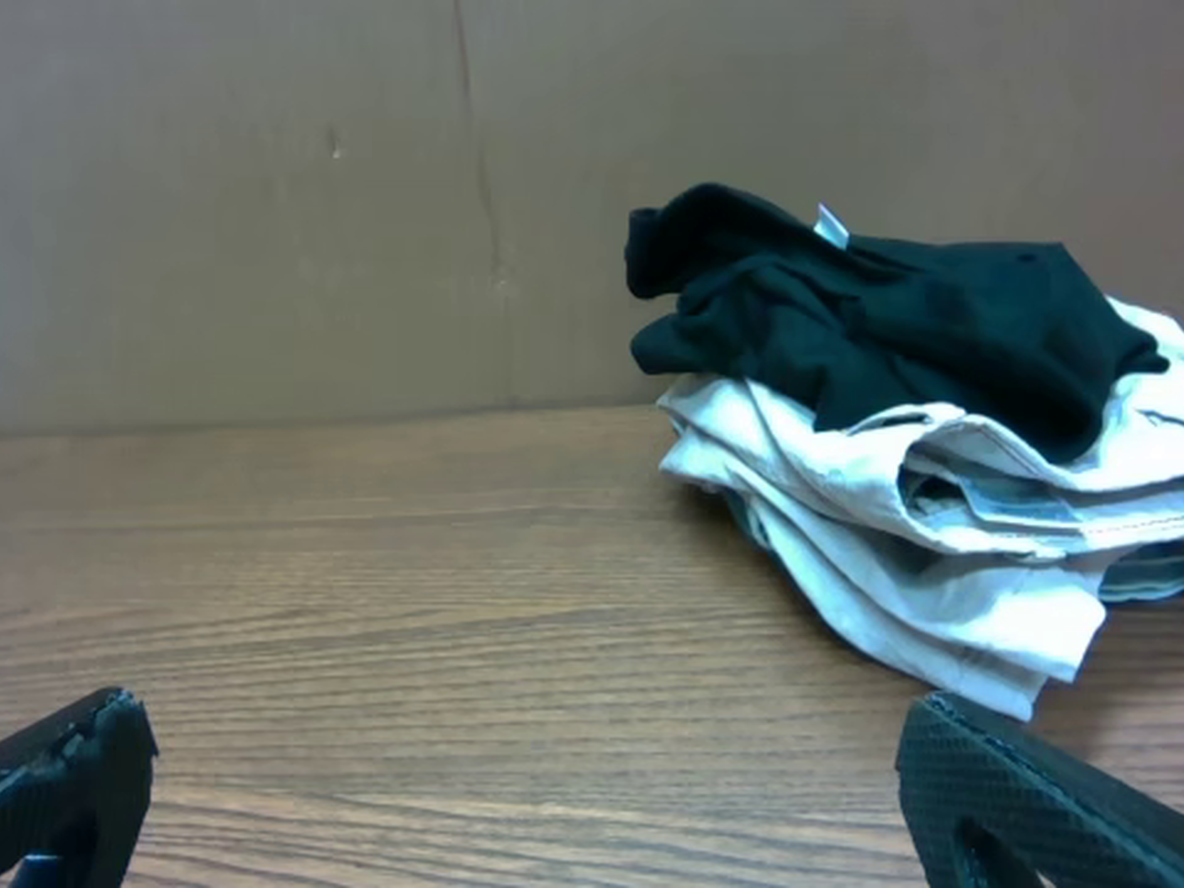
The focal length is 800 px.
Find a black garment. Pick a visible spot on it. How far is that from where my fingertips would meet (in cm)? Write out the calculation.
Where the fingertips would meet: pixel (521, 734), depth ≈ 9.5 cm
Black garment: pixel (879, 324), depth ≈ 33.8 cm
Forward = object depth - fingertip depth = 33.8 - 9.5 = 24.3 cm
Right of the fingertips ≈ 15.1 cm
Down from the fingertips ≈ -8.4 cm
Total distance = √(forward² + right² + down²) = √(24.3² + 15.1² + (-8.4)²) = 29.8 cm
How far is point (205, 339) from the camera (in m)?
0.652
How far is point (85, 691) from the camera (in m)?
0.400
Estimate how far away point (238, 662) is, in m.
0.406
